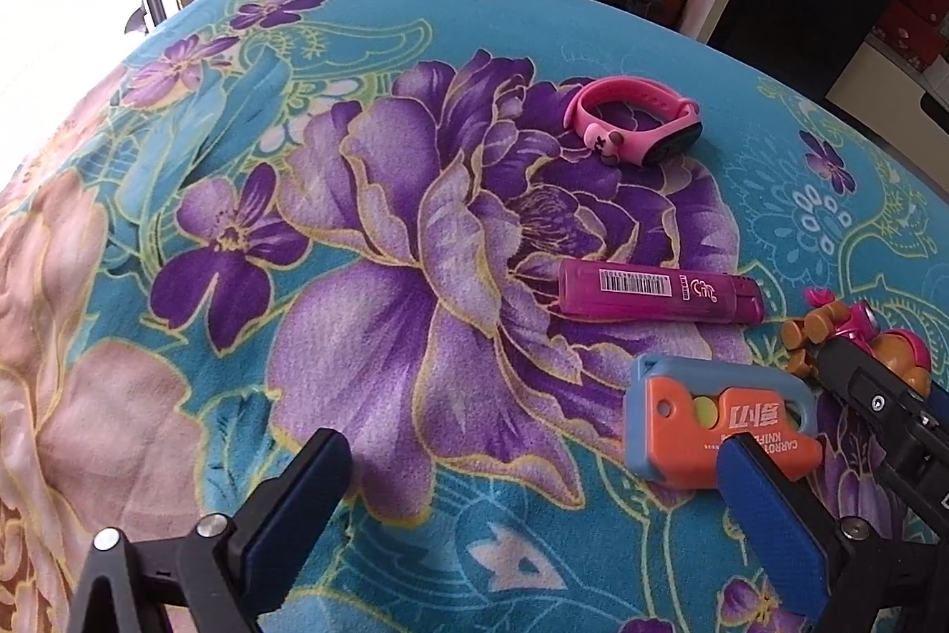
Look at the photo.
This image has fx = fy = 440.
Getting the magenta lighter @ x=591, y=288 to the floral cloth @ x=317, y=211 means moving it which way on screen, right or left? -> left
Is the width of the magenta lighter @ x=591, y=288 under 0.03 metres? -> Yes.
